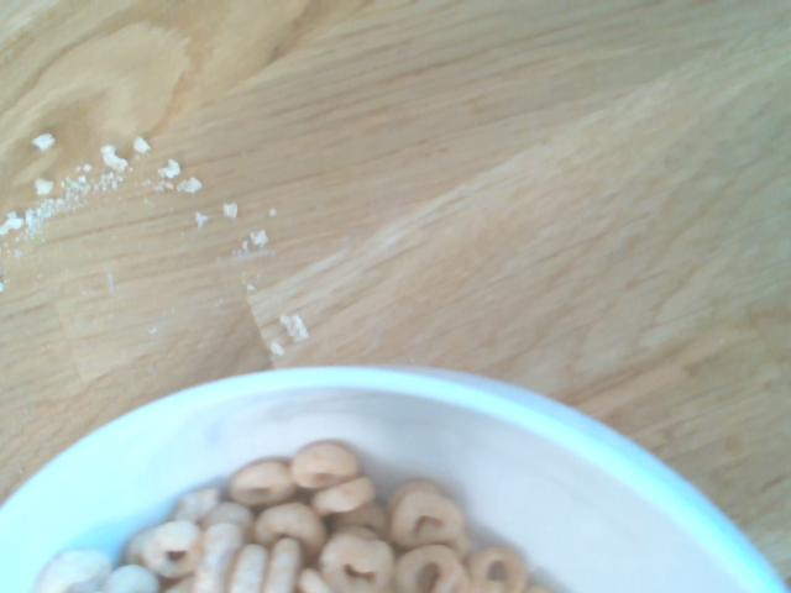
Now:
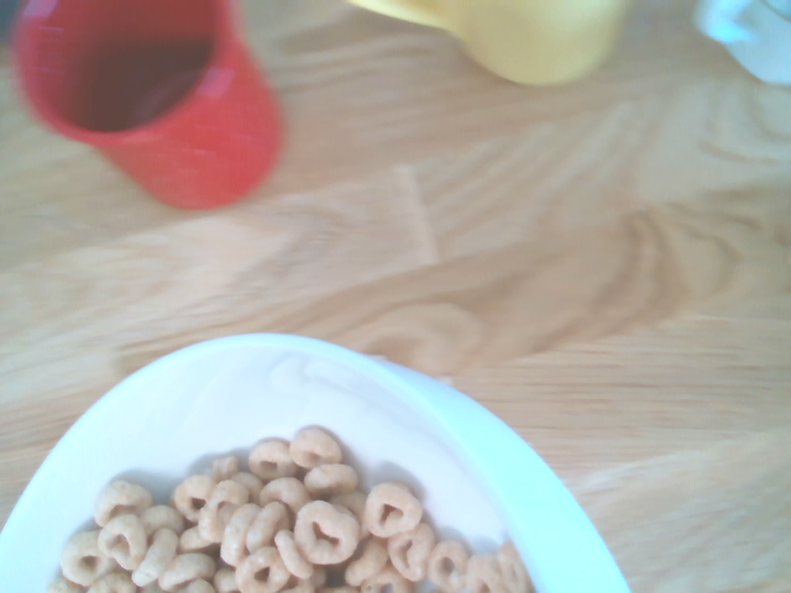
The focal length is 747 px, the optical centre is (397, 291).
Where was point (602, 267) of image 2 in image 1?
out of view
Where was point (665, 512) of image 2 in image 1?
[529, 250]
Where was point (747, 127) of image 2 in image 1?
out of view
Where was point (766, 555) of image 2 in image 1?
[713, 280]
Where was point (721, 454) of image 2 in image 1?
[609, 129]
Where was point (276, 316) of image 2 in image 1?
out of view
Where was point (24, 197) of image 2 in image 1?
out of view
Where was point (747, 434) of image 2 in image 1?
[650, 83]
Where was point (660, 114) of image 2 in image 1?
out of view
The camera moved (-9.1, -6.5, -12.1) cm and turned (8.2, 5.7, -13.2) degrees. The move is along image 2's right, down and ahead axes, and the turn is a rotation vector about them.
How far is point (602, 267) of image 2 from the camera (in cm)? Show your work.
In image 1: out of view, so can't triangulate
Depth by eye ≈ 31.8 cm
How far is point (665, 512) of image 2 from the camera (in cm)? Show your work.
In image 1: (529, 250)
Lens distortion: small
With the camera's turn undone = (529, 250) rotated by (-8.2, -5.7, 13.2) degrees = (448, 379)
Disparity in x = 448 − 665 = -217 px
Pixels from centre = 448 − 397 = 51 px
Depth = (focal length × move right − pixels from centre × move ahead) / disparity = (747 × (-9.1) − 51 × (-12.1)) / (-217) = (-6797.7 − (-617.1)) / (-217) = -6180.6 / (-217) = 28.5 cm
